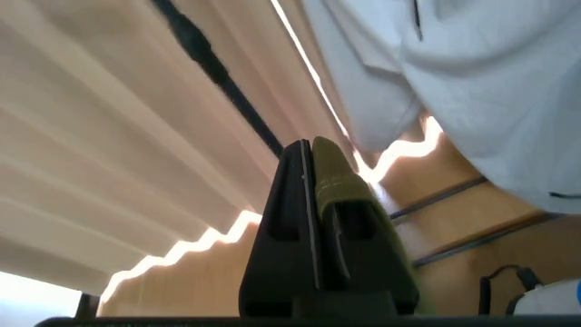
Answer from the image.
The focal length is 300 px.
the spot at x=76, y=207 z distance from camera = 86.9 cm.
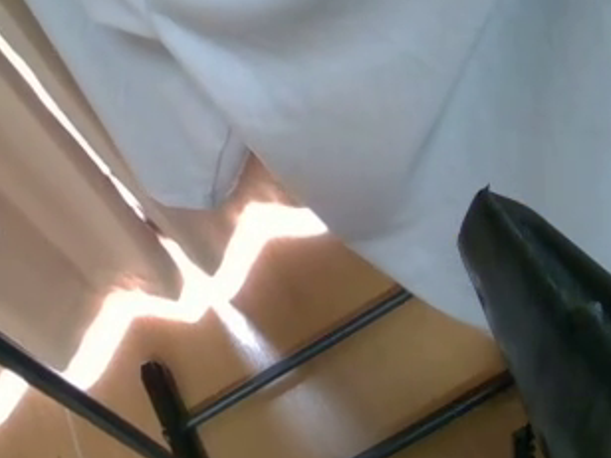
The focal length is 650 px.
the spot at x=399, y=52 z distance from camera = 35.6 cm.
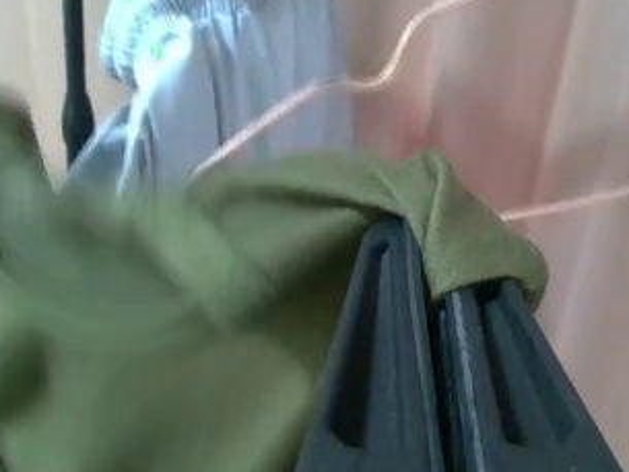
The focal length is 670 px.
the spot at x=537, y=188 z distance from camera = 58.6 cm.
